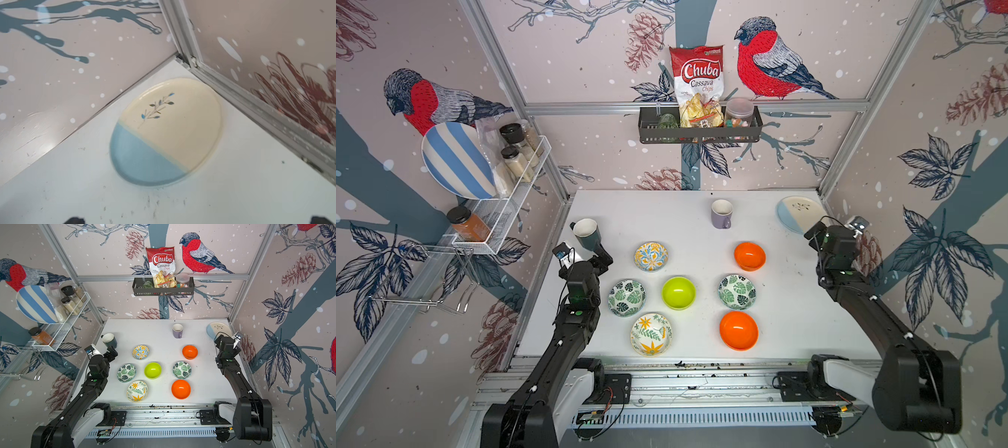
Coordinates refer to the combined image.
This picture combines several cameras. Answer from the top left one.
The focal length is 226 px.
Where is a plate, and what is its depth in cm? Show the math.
Position in the image: (167, 128)
Opposite edges: (114, 168), (217, 98)
Apparent size = √((217 − 114)² + (168 − 98)²) = 125 px
Real size ≈ 20.5 cm
Distance from the camera = focal length × real size ÷ apparent size = 226 × 20.5 ÷ 125 = 37.1 cm
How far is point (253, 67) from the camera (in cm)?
40.2
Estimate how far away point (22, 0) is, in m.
0.382
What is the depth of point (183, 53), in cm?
55.8
